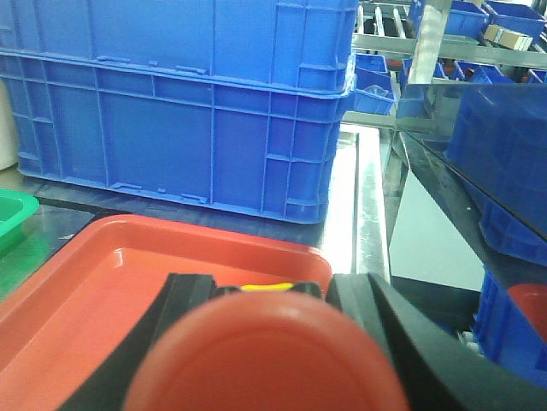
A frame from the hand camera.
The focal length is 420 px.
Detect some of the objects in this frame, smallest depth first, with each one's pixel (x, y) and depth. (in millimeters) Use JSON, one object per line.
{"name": "orange plastic tray", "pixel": [60, 325], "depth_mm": 355}
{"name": "yellow object", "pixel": [282, 286], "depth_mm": 421}
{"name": "blue plastic crate", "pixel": [304, 44], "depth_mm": 429}
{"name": "blue plastic crate", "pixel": [267, 152], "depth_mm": 486}
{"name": "blue storage bin", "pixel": [500, 229], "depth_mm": 516}
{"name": "blue plastic crate", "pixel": [503, 333], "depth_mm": 730}

